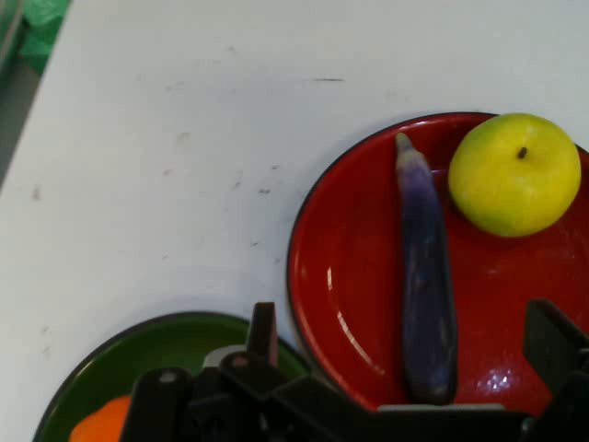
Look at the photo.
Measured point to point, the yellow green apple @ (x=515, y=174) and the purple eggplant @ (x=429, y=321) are 111 millimetres apart.
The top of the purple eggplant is 42 millimetres above the table.
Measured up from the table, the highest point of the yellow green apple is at 76 millimetres.
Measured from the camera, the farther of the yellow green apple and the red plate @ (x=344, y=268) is the red plate.
